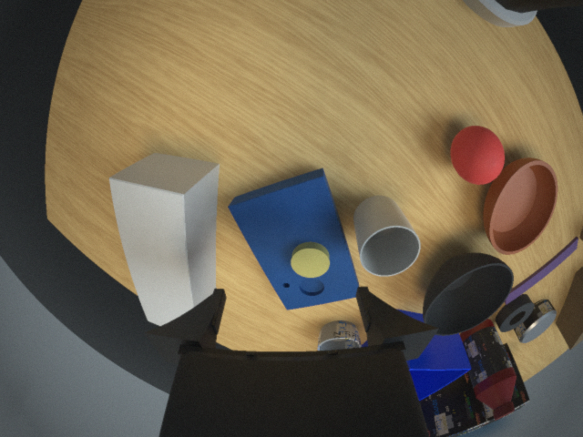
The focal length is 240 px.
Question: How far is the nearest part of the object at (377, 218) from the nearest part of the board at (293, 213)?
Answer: 9 mm

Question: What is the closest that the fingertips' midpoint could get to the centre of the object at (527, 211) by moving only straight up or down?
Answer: 209 mm

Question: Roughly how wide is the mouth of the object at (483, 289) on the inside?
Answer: 97 mm

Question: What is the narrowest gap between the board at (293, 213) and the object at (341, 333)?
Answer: 52 mm

